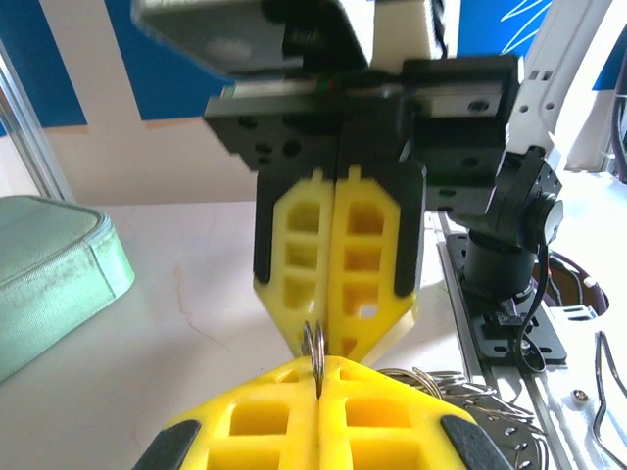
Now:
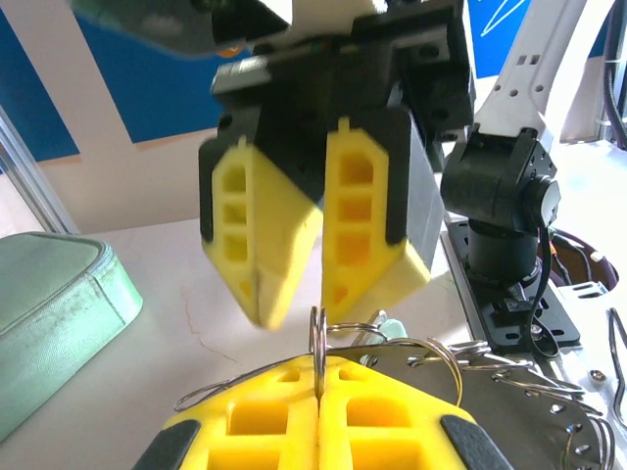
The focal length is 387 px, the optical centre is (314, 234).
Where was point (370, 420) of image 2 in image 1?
on the gripper
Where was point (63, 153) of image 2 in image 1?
[70, 122]
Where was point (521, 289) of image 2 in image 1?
[513, 304]
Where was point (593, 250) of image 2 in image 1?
[586, 275]
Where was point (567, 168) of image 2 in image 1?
[570, 195]
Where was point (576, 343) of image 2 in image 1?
[562, 362]
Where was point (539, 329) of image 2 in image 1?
[527, 345]
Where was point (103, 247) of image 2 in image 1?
[102, 217]
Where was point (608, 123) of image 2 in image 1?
[613, 156]
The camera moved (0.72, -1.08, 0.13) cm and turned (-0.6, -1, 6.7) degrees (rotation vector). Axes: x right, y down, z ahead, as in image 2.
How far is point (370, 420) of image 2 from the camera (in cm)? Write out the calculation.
Same point in image 1: it moves with the camera, so can't triangulate
Estimated depth ≈ 7.3 cm
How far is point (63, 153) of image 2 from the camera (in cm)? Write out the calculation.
Same point in image 1: (70, 122)
Lens distortion: small
Corrected for the turn = (70, 122) rotated by (0.6, 1, -6.7) degrees = (67, 148)
Shift in y = 148 - 153 = -5 px, too small to triangulate
Estimated depth ≈ 72.1 cm
